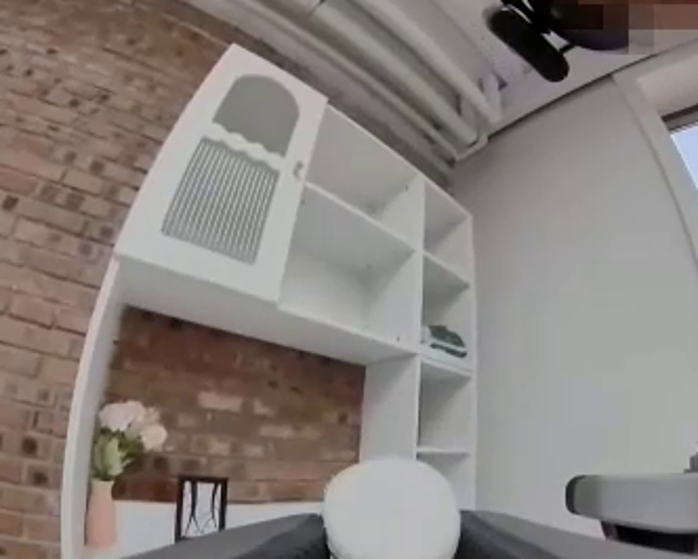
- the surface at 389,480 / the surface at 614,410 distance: 45.3in
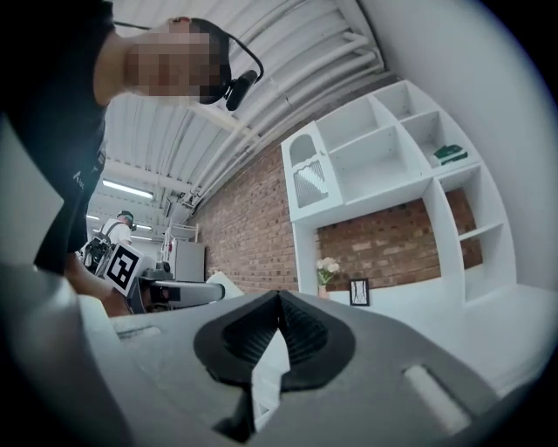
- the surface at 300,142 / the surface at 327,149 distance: 8.6in
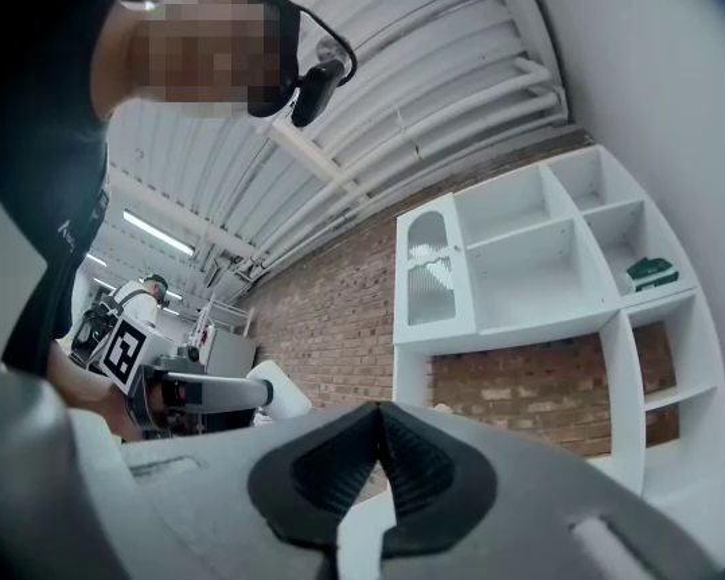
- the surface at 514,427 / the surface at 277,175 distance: 104.2in
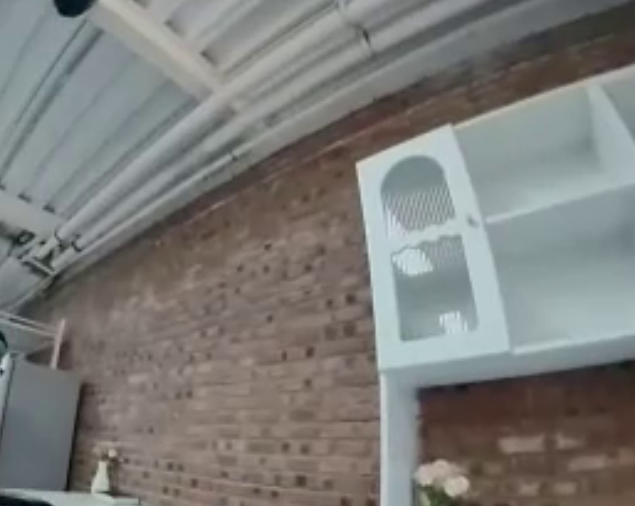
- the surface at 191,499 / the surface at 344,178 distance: 62.4in
